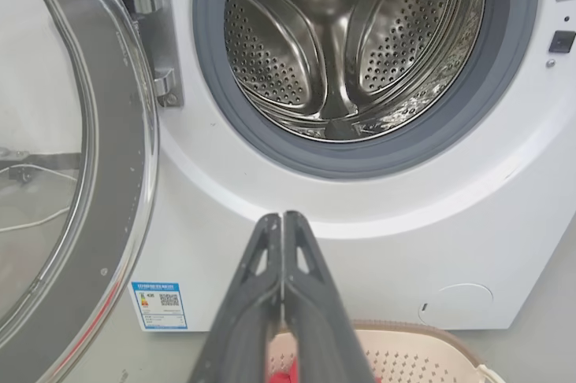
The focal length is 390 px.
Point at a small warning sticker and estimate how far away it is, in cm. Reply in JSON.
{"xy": [157, 295], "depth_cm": 57.9}
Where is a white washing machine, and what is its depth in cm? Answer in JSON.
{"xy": [375, 79], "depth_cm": 80.3}
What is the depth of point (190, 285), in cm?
56.6
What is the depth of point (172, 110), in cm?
43.3
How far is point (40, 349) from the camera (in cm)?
26.6
